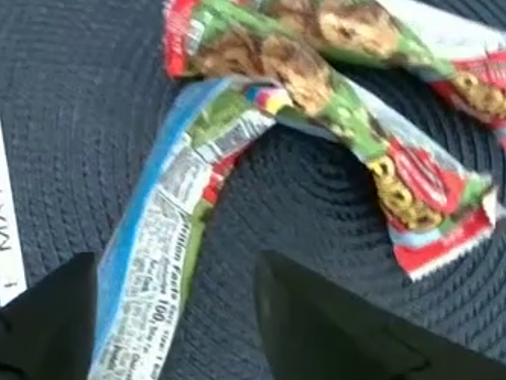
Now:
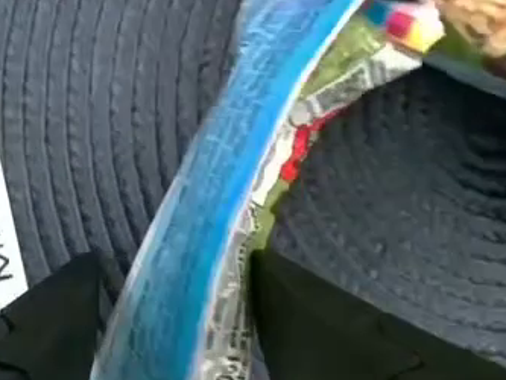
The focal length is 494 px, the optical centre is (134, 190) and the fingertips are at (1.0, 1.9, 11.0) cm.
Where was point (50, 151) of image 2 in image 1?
[42, 167]
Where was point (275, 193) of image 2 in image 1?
[201, 208]
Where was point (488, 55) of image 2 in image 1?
[308, 116]
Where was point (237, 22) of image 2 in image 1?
[165, 95]
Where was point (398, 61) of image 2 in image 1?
[261, 120]
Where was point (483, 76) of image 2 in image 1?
[312, 128]
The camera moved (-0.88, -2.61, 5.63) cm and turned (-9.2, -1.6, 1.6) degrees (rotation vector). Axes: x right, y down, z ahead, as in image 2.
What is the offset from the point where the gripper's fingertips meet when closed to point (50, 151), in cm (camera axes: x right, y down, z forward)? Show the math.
In image 1: (42, 167)
Lens distortion: small
With the camera's turn undone = (42, 167) rotated by (9.2, 1.6, -1.6) degrees = (53, 89)
Disparity in y = 89 - 151 = -62 px
Pixels from centre = 89 - 190 = -101 px
Depth = (focal length * move down - pixels from centre * move ahead) / disparity = (494 * (-2.61) - (-101) * 5.63) / (-62) = (-1289.34 - (-568.63)) / (-62) = -720.71 / (-62) = 11.6 cm
Right of the camera = (x - centre x) * depth / focal length = (50 - 134) * 11.6 / 494 = -2.0 cm
Down from the camera = (y - centre y) * depth / focal length = (151 - 190) * 11.6 / 494 = -0.9 cm
From the fingertips = (right, down, depth) - fingertips = (-2.0, -0.9, 11.6) - (1.0, 1.9, 11.0) = (-3.0, -2.8, 0.6) cm
If I closed now, would that point be between the fingertips? no
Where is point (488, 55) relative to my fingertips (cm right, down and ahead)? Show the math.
In image 1: (308, 116)
Lens distortion: small
With the camera's turn undone = (308, 116) rotated by (9.2, 1.6, -1.6) degrees = (328, 26)
Disparity in x = 328 - 488 = -160 px
Pixels from centre = 328 - 134 = 194 px
Depth = (focal length * move right - pixels from centre * move ahead) / disparity = (494 * (-0.88) - 194 * 5.63) / (-160) = (-434.72 - 1092.22) / (-160) = -1526.94 / (-160) = 9.5 cm
Right of the camera = (x - centre x) * depth / focal length = (488 - 134) * 9.5 / 494 = 6.8 cm
Down from the camera = (y - centre y) * depth / focal length = (55 - 190) * 9.5 / 494 = -2.6 cm
From the fingertips = (right, down, depth) - fingertips = (6.8, -2.6, 9.5) - (1.0, 1.9, 11.0) = (5.8, -4.5, -1.5) cm
If I closed now, would that point be between the fingertips? no
